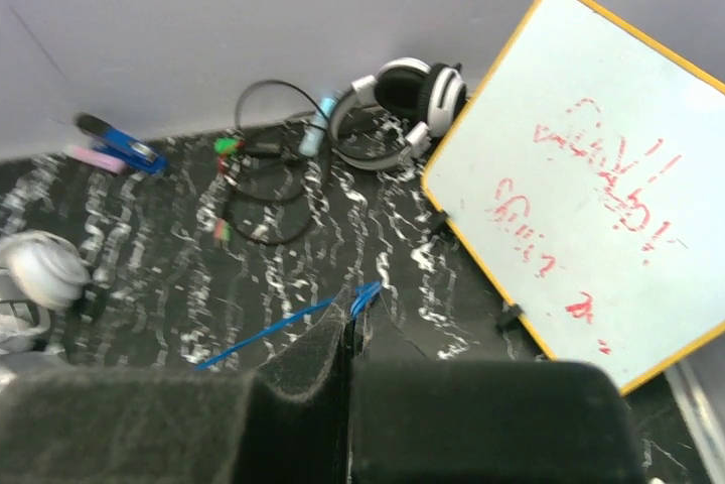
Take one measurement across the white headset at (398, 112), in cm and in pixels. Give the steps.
Actual size ~ 14.1 cm
Edge pixels: (378, 73), (421, 153)
Size in pixels = sqrt((421 - 378)**2 + (153 - 73)**2) = 91 px
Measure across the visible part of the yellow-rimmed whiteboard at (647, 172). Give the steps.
Actual size ~ 28.7 cm
Edge pixels: (540, 344), (708, 76)
Size in pixels = sqrt((708 - 540)**2 + (344 - 76)**2) = 316 px
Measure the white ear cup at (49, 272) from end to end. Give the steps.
Actual size ~ 9.3 cm
Edge pixels: (21, 244), (75, 298)
Size in pixels = sqrt((75 - 21)**2 + (298 - 244)**2) = 76 px
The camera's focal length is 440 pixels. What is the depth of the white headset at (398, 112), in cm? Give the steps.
Distance from the camera = focal length * actual size / size in pixels = 440 * 14.1 / 91 = 68.2 cm
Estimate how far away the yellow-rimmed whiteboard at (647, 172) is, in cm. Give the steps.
Distance from the camera = focal length * actual size / size in pixels = 440 * 28.7 / 316 = 40.0 cm
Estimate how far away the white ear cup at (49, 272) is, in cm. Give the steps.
Distance from the camera = focal length * actual size / size in pixels = 440 * 9.3 / 76 = 53.8 cm
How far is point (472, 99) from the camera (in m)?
0.53
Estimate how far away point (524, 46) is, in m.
0.48
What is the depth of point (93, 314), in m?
0.56
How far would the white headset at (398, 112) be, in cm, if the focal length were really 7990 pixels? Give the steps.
Distance from the camera = focal length * actual size / size in pixels = 7990 * 14.1 / 91 = 1238.0 cm
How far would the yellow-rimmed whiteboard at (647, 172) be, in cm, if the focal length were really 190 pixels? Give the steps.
Distance from the camera = focal length * actual size / size in pixels = 190 * 28.7 / 316 = 17.3 cm
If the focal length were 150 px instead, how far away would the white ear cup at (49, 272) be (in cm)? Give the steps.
Distance from the camera = focal length * actual size / size in pixels = 150 * 9.3 / 76 = 18.4 cm
